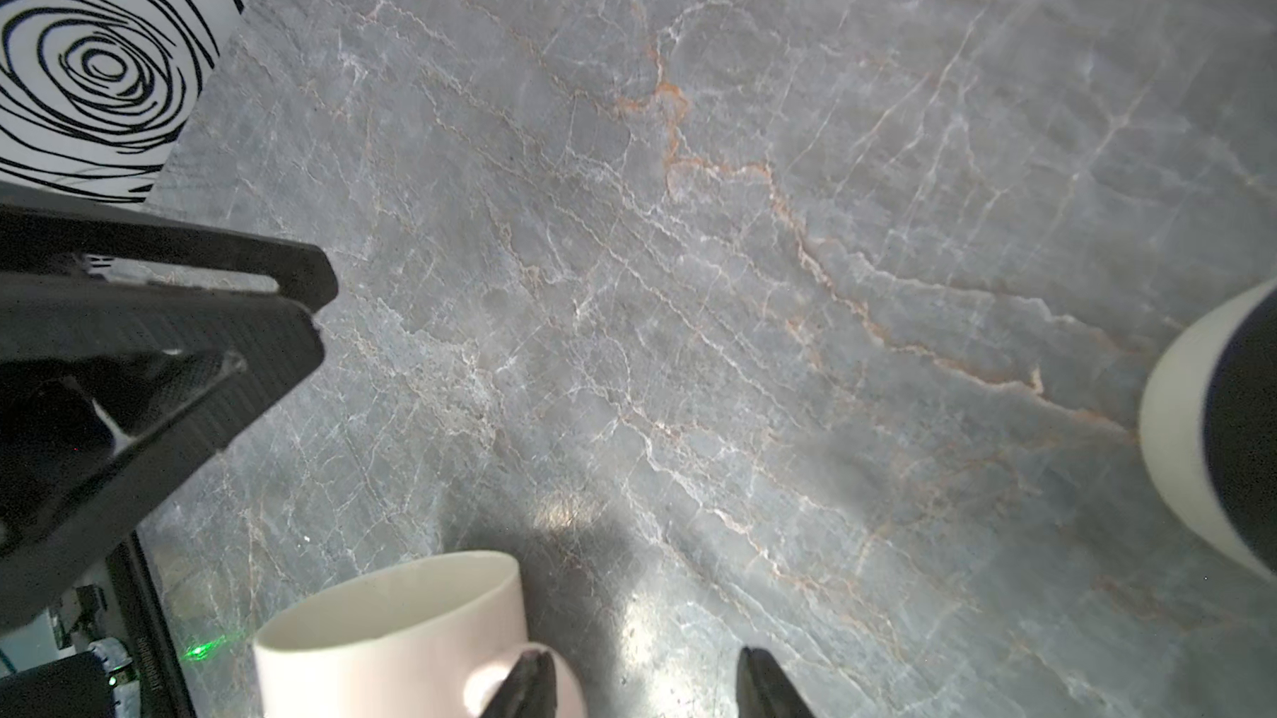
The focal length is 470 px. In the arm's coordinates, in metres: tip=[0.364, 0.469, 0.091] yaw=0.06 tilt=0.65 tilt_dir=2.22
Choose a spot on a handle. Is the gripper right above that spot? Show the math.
Handle: at (571, 712)
Where the gripper would land: (725, 570)
Error right in the image ≈ -0.054 m
Error up in the image ≈ -0.048 m
Image right, in the arm's axes = (cos(yaw), sin(yaw)) = (cos(0.06), sin(0.06)) = (0.998, 0.060)
Image up, in the arm's axes = (-sin(yaw), cos(yaw)) = (-0.060, 0.998)
Move = error right * image right + error up * image up = -0.054 * (0.998, 0.060) + (-0.048) * (-0.060, 0.998) = (-0.051, -0.051) m
Goal = tip + move = (0.364, 0.469) + (-0.051, -0.051) = (0.313, 0.418) m
Length of the move = sqrt((-0.051)^2 + (-0.051)^2) = 0.072 m
Lined up (within 0.02 m)? 0.072 >= 0.02, so no
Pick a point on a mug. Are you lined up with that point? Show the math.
Mug: at (387, 659)
Where the gripper would land: (725, 570)
Error right in the image ≈ -0.081 m
Error up in the image ≈ -0.013 m
Image right, in the arm's axes = (cos(yaw), sin(yaw)) = (cos(0.06), sin(0.06)) = (0.998, 0.060)
Image up, in the arm's axes = (-sin(yaw), cos(yaw)) = (-0.060, 0.998)
Move = error right * image right + error up * image up = -0.081 * (0.998, 0.060) + (-0.013) * (-0.060, 0.998) = (-0.080, -0.018) m
Goal = tip + move = (0.364, 0.469) + (-0.080, -0.018) = (0.284, 0.451) m
Length of the move = sqrt((-0.080)^2 + (-0.018)^2) = 0.082 m
Lined up (within 0.02 m)? 0.082 >= 0.02, so no
